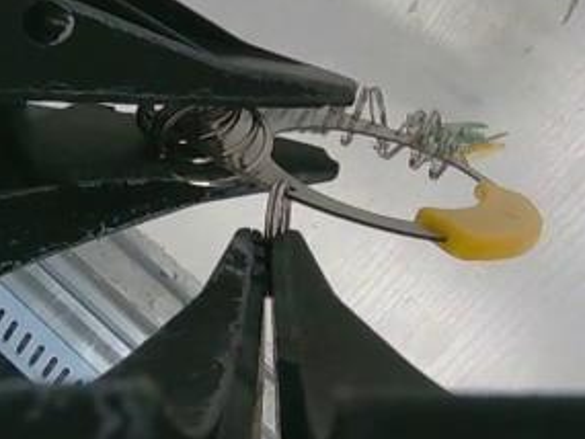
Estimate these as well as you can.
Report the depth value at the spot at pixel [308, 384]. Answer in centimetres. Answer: 7.8 centimetres
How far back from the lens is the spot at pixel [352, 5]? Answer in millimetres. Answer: 391 millimetres
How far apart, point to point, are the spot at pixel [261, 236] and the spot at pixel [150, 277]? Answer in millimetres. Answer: 329 millimetres
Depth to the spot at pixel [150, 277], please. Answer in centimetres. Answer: 45.8 centimetres
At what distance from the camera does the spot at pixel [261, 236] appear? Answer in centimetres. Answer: 14.0 centimetres
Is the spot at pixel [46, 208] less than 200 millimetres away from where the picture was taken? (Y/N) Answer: Y
